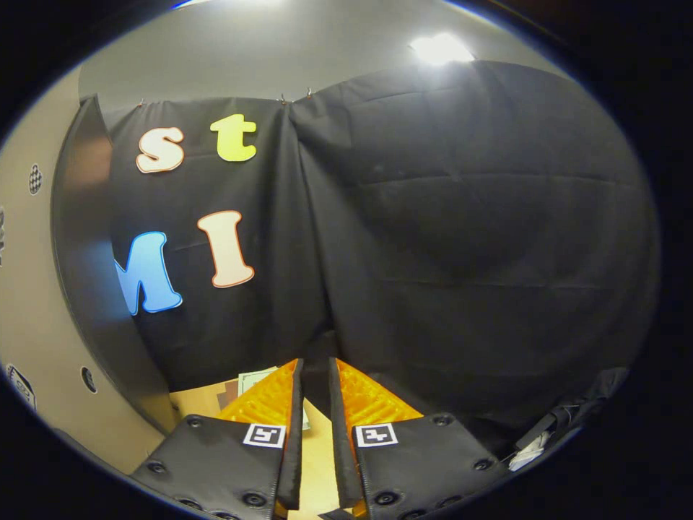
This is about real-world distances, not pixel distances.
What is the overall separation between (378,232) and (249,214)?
1.632ft

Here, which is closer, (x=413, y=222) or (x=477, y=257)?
(x=477, y=257)

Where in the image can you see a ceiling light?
(440,48)

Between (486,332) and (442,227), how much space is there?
1.262ft

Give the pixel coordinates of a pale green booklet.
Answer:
[253, 378]

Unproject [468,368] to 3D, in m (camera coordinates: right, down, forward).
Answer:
(0.427, 0.402, 0.624)

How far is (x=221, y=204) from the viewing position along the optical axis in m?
0.762

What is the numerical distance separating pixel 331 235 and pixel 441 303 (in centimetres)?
48.8

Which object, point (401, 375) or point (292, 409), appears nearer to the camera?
point (292, 409)

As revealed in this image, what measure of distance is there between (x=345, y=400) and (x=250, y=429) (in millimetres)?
49

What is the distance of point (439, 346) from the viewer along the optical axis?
2.276 feet

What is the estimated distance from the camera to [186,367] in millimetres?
627

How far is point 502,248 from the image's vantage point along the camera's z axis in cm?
53.7

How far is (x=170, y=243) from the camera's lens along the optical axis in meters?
0.629

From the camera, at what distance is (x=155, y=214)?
0.585 metres

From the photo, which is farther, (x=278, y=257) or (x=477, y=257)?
(x=278, y=257)

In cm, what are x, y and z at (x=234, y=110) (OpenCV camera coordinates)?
(-48.7, -80.3, 77.6)

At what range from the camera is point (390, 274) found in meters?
0.777

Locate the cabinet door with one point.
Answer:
[14,318]

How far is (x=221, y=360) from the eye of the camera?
0.729m
